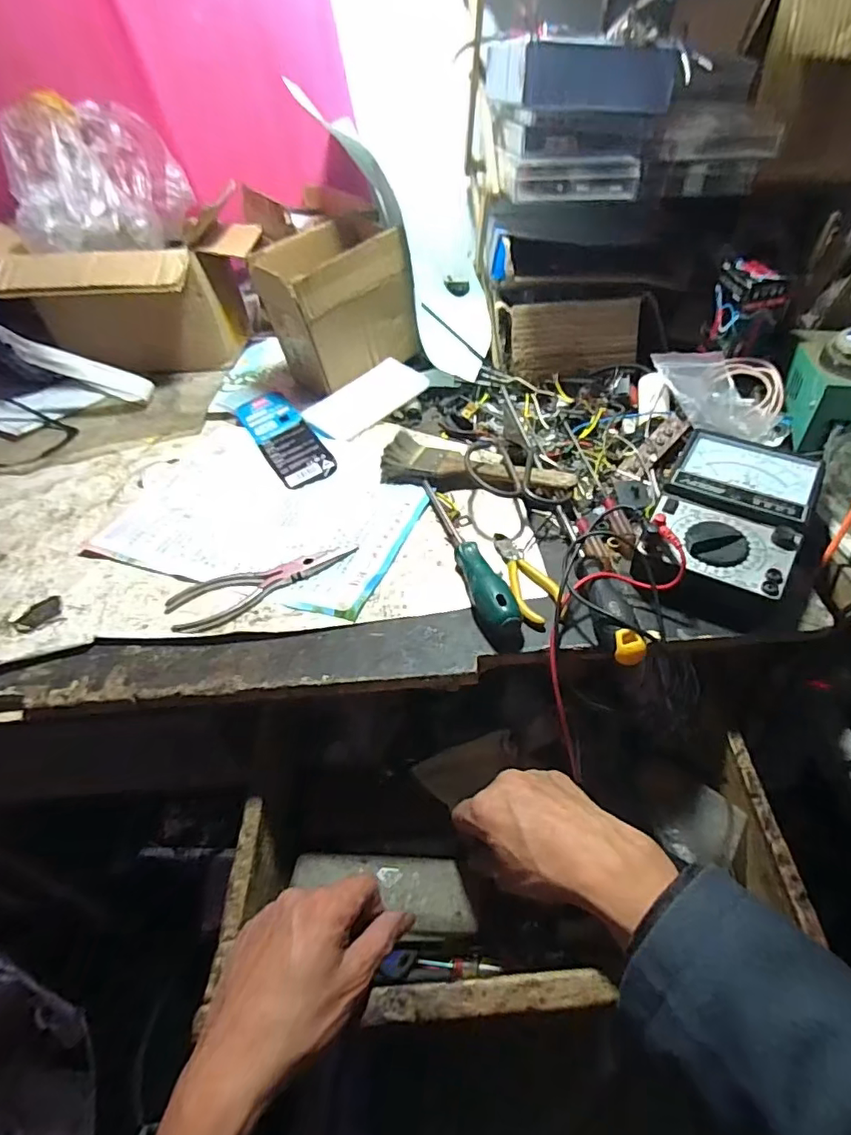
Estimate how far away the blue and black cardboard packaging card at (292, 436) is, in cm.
61.2
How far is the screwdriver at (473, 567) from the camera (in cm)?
47.3
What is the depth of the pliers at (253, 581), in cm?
47.2
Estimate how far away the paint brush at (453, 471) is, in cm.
53.3
